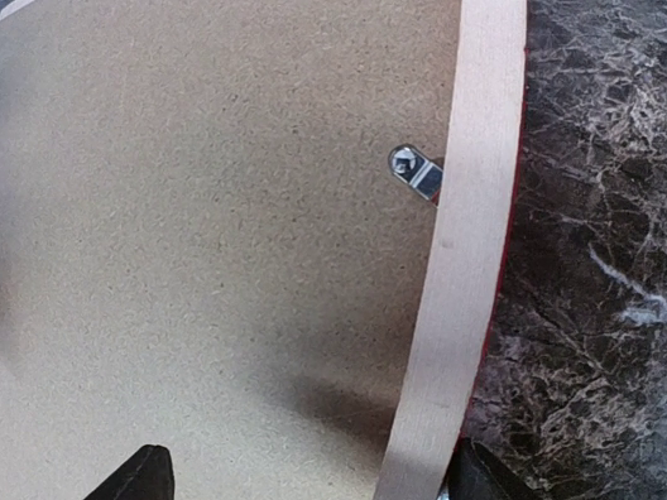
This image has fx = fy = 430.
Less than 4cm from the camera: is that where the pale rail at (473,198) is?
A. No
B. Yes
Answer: A
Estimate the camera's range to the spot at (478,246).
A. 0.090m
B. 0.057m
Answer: A
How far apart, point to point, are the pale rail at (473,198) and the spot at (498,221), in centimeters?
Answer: 0.8cm
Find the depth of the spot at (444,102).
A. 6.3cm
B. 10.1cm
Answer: B
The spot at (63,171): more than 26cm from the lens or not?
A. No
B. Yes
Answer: A
